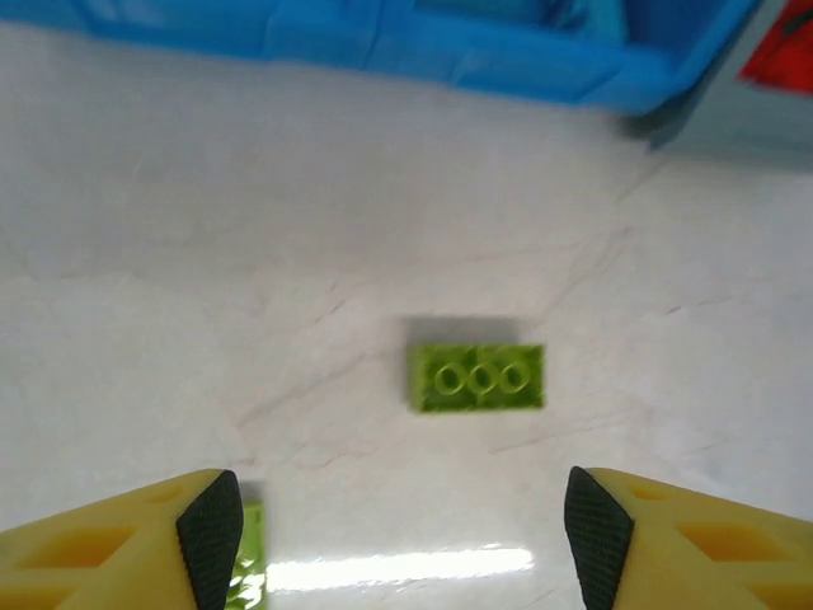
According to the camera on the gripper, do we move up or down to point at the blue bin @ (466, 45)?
Up.

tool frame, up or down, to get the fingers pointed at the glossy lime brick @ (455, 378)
Down.

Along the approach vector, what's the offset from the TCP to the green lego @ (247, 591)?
7.1 cm.

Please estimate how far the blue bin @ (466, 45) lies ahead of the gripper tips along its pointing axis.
16.4 cm.

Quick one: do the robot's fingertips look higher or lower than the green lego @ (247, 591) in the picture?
Higher.

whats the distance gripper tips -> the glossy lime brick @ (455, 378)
14.1 cm.

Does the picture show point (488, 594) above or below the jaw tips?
Below.

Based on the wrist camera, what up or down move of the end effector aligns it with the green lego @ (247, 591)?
13.3 cm down.

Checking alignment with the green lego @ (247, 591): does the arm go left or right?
Left.

